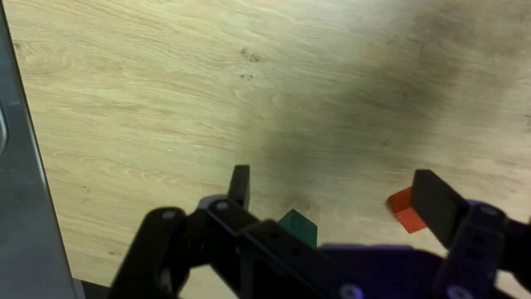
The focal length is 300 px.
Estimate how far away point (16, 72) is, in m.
0.446
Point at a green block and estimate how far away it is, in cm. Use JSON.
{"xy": [302, 228], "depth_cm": 44.4}
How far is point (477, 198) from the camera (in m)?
0.403
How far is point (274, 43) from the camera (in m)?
0.361
